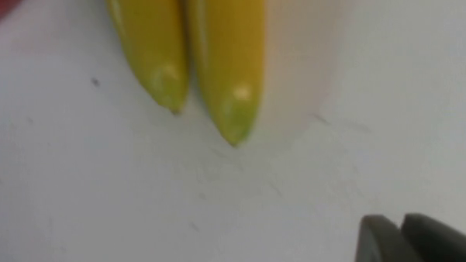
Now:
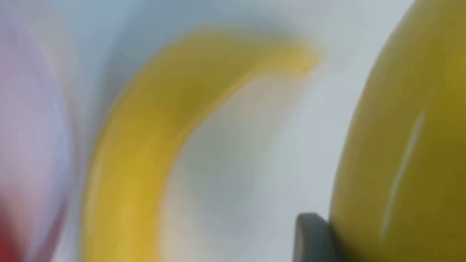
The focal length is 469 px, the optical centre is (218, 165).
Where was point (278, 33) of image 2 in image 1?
out of view
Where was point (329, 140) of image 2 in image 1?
out of view
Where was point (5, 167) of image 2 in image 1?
out of view
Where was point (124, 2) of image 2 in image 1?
out of view
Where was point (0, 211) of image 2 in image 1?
out of view
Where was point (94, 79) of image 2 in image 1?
out of view
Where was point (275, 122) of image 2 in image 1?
out of view
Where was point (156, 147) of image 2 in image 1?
out of view
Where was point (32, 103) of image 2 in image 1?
out of view
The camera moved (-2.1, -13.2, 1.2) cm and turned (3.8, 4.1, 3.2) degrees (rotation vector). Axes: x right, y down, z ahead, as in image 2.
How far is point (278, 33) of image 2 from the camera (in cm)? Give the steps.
Match in image 1: out of view, so can't triangulate
Depth ≈ 21.5 cm
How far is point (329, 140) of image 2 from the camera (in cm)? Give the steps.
Match in image 1: out of view, so can't triangulate
Depth ≈ 21.8 cm
